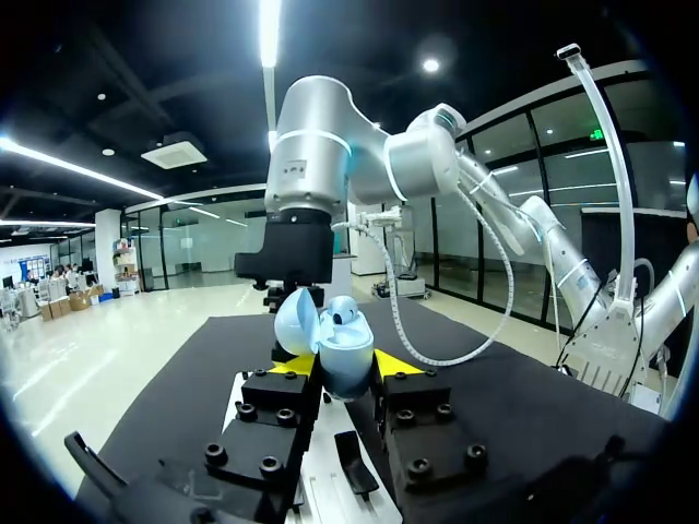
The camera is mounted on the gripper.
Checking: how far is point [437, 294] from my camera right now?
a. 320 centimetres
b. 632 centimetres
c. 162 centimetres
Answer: a
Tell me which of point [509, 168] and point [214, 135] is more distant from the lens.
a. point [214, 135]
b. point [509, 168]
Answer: a
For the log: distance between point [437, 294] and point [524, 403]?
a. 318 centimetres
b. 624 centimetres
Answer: a
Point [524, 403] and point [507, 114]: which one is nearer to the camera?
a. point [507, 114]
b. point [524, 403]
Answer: b
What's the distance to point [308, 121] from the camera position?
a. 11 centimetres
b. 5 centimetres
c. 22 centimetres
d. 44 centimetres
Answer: c
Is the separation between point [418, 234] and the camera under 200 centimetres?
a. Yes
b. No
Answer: b
